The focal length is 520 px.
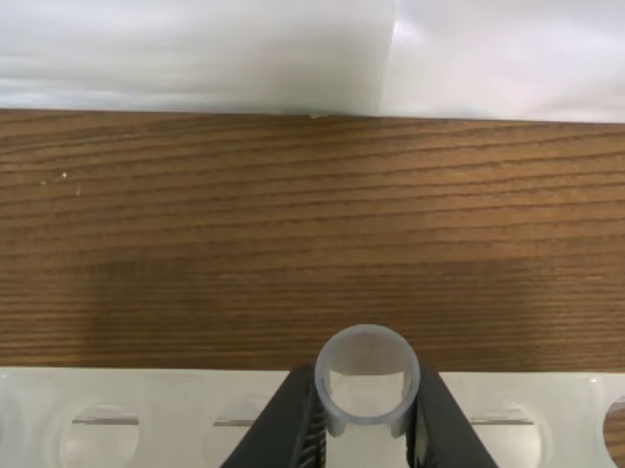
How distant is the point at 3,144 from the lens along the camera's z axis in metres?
0.260

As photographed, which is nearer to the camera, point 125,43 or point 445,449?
point 445,449

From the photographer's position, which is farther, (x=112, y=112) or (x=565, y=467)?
(x=112, y=112)

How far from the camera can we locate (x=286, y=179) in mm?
247

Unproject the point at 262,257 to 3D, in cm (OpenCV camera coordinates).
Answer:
(-2.1, 1.0, 23.0)

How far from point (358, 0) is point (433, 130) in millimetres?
81

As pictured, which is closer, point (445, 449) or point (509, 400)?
point (445, 449)

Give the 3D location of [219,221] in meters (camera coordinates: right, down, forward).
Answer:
(-0.041, -0.006, 0.239)

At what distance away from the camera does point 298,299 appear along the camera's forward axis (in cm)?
22.2

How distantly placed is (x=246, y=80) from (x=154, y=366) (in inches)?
5.14

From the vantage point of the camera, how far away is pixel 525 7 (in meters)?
0.198

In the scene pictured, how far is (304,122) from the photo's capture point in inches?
10.27

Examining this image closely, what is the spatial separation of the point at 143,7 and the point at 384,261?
141mm

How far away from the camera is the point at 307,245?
0.762ft

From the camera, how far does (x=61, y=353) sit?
8.53 inches

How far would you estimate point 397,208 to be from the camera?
0.784ft

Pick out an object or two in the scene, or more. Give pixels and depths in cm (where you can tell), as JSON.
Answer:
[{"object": "clear test tube", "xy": [366, 377]}, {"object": "rack", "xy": [16, 424], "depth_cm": 11.7}]

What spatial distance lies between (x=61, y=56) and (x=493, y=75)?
0.191 meters
